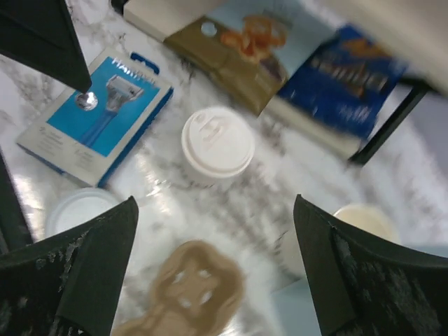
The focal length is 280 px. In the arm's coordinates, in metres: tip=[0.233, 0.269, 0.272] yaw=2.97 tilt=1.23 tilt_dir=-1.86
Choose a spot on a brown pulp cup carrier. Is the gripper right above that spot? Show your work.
Brown pulp cup carrier: pixel (192, 295)
Going straight down, the gripper lands at: (163, 242)
Error right in the image ≈ 0.042 m
Error up in the image ≈ -0.069 m
Image right, in the arm's axes = (cos(yaw), sin(yaw)) = (cos(2.97), sin(2.97)) = (-0.985, 0.171)
Image up, in the arm's axes = (-sin(yaw), cos(yaw)) = (-0.171, -0.985)
Move = error right × image right + error up × image up = 0.042 × (-0.985, 0.171) + (-0.069) × (-0.171, -0.985) = (-0.030, 0.075) m
New position = tip + move = (0.233, 0.269) + (-0.030, 0.075) = (0.203, 0.344) m
Length of the move = √((-0.030)² + 0.075²) = 0.081 m
Lined up (within 0.02 m)? 0.081 ≥ 0.02, so no
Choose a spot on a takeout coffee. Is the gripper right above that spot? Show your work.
Takeout coffee: pixel (218, 143)
Going straight down, the gripper lands at: (163, 242)
Error right in the image ≈ 0.041 m
Error up in the image ≈ 0.099 m
Image right, in the arm's axes = (cos(yaw), sin(yaw)) = (cos(2.97), sin(2.97)) = (-0.985, 0.171)
Image up, in the arm's axes = (-sin(yaw), cos(yaw)) = (-0.171, -0.985)
Move = error right × image right + error up × image up = 0.041 × (-0.985, 0.171) + 0.099 × (-0.171, -0.985) = (-0.057, -0.091) m
New position = tip + move = (0.233, 0.269) + (-0.057, -0.091) = (0.176, 0.178) m
Length of the move = √((-0.057)² + (-0.091)²) = 0.107 m
Lined up (within 0.02 m)? 0.107 ≥ 0.02, so no
